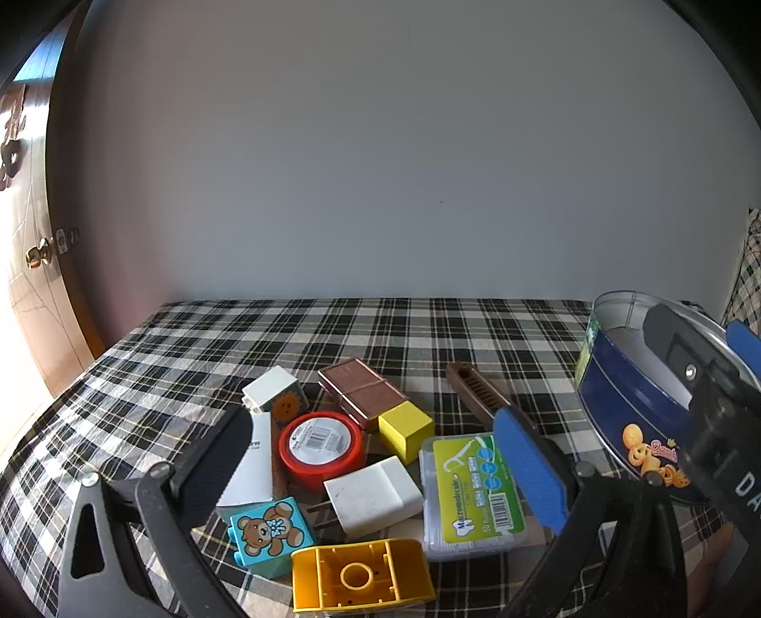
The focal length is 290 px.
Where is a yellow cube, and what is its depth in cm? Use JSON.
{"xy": [405, 429], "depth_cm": 17.2}
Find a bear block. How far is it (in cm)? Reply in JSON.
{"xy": [269, 531], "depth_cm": 11.1}
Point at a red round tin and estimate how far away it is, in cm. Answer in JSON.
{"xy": [319, 447], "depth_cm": 16.9}
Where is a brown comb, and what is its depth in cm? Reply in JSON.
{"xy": [478, 394], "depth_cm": 21.7}
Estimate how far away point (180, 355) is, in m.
0.312
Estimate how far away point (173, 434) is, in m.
0.199
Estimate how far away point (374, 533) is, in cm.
13.6
